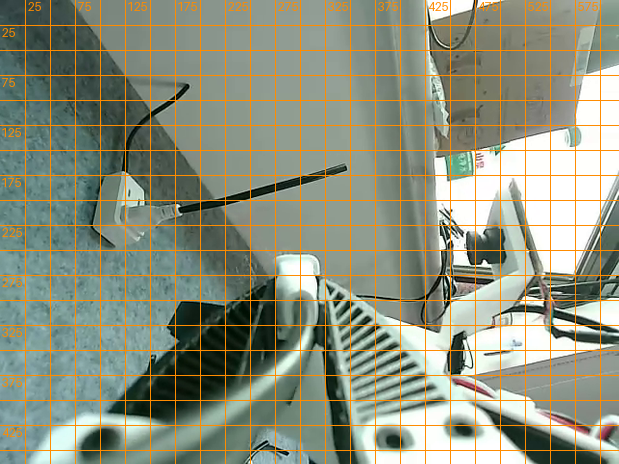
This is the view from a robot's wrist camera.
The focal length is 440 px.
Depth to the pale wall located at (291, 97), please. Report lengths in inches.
It's 17.2 inches away.

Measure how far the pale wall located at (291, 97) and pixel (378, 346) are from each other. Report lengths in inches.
About 14.8 inches, straight-line.

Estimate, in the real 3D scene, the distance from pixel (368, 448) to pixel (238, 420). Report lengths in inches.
Roughly 1.0 inches.

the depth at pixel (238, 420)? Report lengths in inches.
About 3.3 inches from the camera.

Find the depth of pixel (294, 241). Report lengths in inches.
25.3 inches.

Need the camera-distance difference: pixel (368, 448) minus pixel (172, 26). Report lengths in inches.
Looks like -11.9 inches.

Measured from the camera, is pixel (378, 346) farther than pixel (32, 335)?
No

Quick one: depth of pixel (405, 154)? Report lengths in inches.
Roughly 20.0 inches from the viewpoint.

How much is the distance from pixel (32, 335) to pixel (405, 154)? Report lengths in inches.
16.0 inches or so.

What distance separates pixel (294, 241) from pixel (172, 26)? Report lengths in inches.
Straight line: 13.4 inches.

